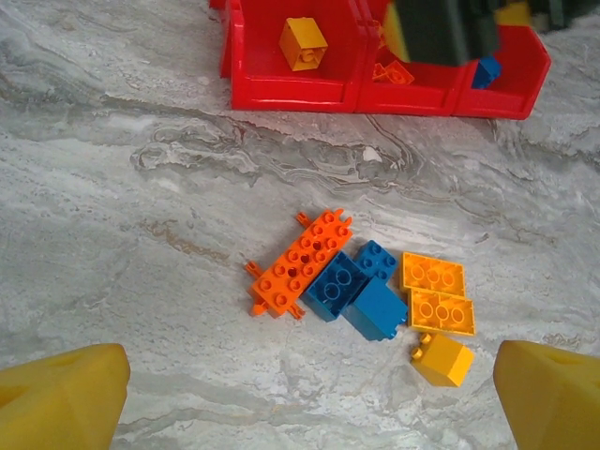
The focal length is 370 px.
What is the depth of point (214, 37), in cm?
36.9
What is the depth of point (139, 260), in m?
0.27
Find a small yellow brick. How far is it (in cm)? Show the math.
Position in the image: (442, 359)
Edge pixels: (429, 382), (451, 338)
Apparent size = √((451 − 429)² + (382 − 338)²) = 49 px
True size ≈ 4.1 cm
Distance from the camera = focal length × true size / apparent size = 370 × 4.1 / 49 = 31.0 cm
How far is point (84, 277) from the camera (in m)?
0.25
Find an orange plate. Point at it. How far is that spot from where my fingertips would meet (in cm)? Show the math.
Where the fingertips would meet: pixel (309, 364), depth ≈ 9.3 cm
Orange plate: pixel (302, 262), depth ≈ 29.3 cm
Forward = object depth − fingertip depth = 29.3 − 9.3 = 20.0 cm
Right of the fingertips ≈ -0.3 cm
Down from the fingertips ≈ -0.5 cm
Total distance = √(forward² + right² + down²) = √(20.0² + (-0.3)² + (-0.5)²) = 20.0 cm
